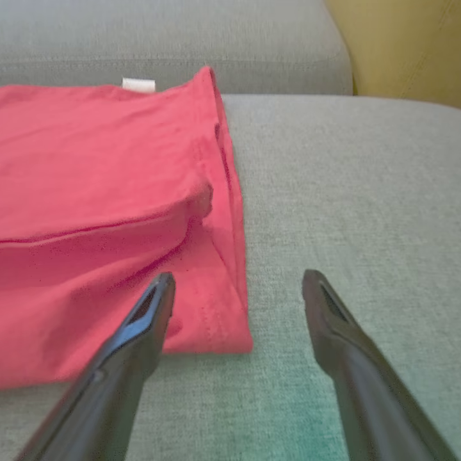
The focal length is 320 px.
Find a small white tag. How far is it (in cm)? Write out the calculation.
Position in the image: (141, 85)
Edges: (122, 84), (155, 86)
Size in pixels = √((155 - 122)² + (86 - 84)²) = 33 px
True size ≈ 2.7 cm
Distance = focal length · true size / size in pixels = 320 · 2.7 / 33 = 26.2 cm
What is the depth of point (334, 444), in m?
0.117
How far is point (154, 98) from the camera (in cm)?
24.5
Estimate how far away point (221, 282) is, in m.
0.137
